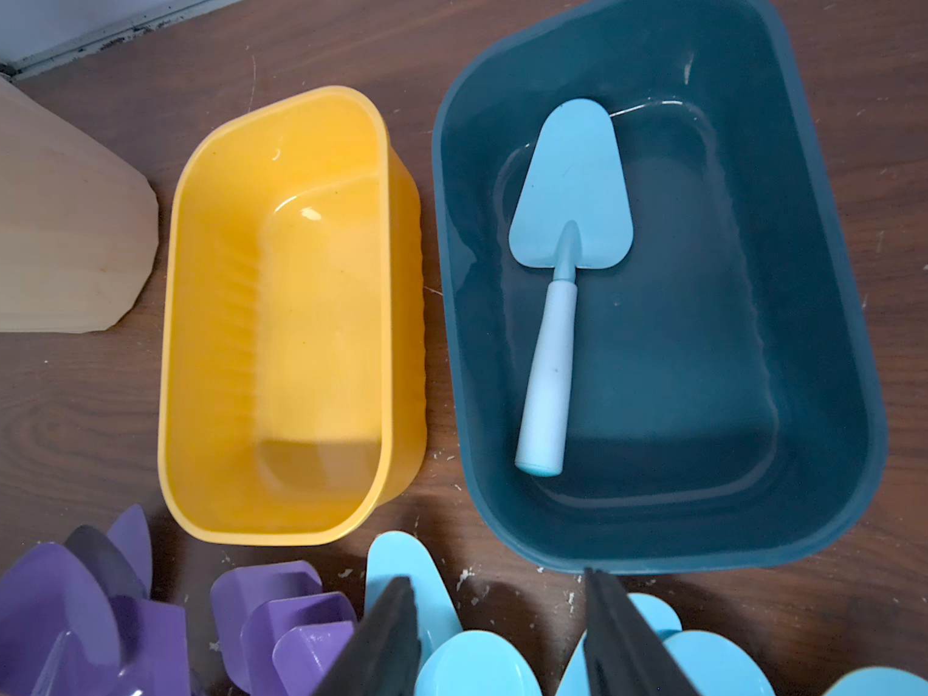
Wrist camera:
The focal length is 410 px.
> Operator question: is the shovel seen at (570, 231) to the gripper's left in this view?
no
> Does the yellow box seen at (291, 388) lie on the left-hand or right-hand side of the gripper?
left
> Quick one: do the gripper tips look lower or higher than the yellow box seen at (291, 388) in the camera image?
lower
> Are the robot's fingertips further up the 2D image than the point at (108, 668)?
yes
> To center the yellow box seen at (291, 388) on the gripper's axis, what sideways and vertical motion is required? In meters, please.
0.145 meters to the left, 0.070 meters down
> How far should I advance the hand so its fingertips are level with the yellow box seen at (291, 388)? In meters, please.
0.214 meters
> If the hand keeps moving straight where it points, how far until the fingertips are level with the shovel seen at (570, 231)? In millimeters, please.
184 millimeters
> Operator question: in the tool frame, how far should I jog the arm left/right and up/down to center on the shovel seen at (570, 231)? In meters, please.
0.054 meters to the right, 0.046 meters up
